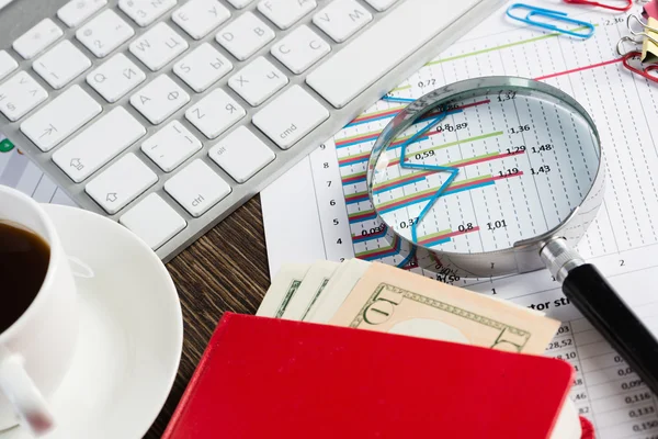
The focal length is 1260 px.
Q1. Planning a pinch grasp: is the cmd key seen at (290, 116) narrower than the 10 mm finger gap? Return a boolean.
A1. false

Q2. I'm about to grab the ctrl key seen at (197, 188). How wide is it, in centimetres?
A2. That'd be about 1.9 cm.

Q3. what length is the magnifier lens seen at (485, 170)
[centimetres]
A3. Looks like 7.4 cm.

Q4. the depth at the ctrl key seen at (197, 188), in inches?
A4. Around 16.7 in.

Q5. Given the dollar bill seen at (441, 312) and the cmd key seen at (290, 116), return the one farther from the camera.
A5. The more distant is the cmd key.

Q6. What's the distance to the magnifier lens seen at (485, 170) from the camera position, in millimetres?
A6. I'd say 405 mm.

